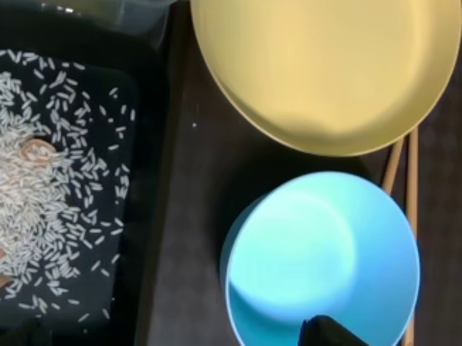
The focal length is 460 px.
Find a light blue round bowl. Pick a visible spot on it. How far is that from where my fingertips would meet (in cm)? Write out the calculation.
Where the fingertips would meet: pixel (168, 341), depth ~ 9.5 cm
Light blue round bowl: pixel (319, 257), depth ~ 30.2 cm
Ahead = object depth - fingertip depth = 30.2 - 9.5 = 20.7 cm
Right of the fingertips ~ 9.7 cm
Down from the fingertips ~ 1.8 cm
Distance = sqrt(ahead**2 + right**2 + down**2) = sqrt(20.7**2 + 9.7**2 + 1.8**2) = 22.9 cm
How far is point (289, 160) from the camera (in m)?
0.297
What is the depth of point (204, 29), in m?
0.272
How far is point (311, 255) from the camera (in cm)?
30.0
